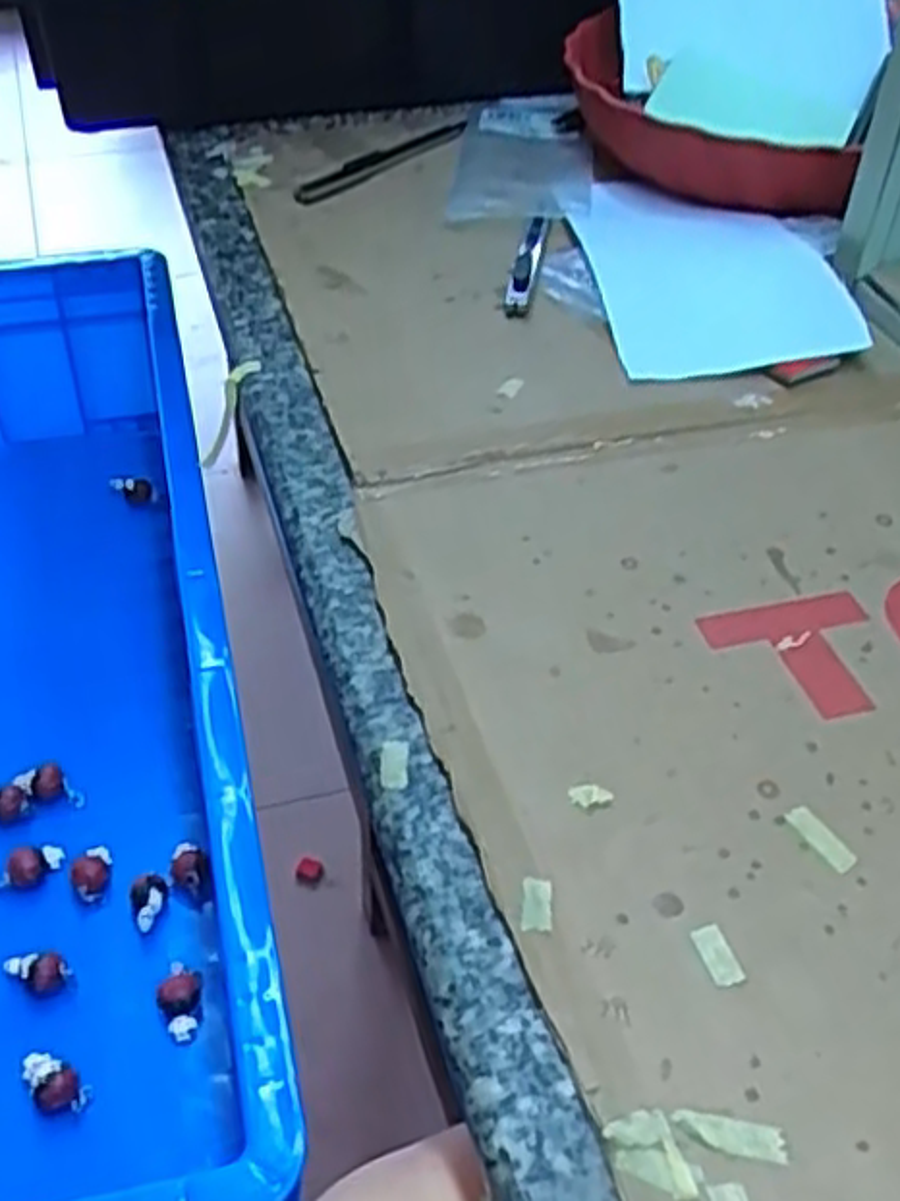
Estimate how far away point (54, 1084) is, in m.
0.493
